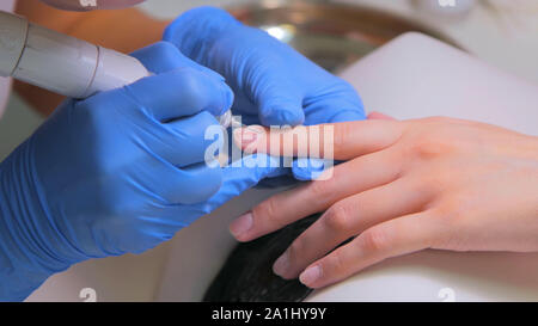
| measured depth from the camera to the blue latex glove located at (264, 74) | 14.9 in |
